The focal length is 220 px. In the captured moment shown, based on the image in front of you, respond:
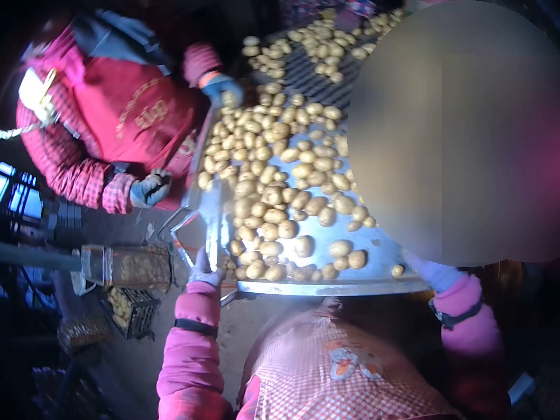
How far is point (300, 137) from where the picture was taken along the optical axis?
54.7 cm

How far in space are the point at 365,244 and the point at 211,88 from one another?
1.803ft

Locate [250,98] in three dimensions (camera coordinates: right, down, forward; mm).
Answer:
(-99, -348, 607)

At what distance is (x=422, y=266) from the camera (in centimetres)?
28.9

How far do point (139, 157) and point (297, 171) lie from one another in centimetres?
43.3

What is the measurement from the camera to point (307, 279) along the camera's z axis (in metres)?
0.459

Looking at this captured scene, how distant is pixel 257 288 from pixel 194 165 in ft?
1.212

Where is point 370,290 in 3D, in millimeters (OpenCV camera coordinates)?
(183, 165, 392)

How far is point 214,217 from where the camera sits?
479 mm

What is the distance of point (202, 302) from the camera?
35.4 cm

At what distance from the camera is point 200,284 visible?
0.393 m

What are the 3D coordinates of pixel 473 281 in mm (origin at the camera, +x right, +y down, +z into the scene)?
(303, 111, 221)

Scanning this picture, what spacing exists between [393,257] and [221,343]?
4.144 feet

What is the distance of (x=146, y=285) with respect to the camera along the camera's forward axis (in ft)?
4.152

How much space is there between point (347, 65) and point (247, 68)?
342 millimetres

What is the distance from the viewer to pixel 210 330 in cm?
33.6

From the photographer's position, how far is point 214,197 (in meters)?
0.502

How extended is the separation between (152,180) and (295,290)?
1.327ft
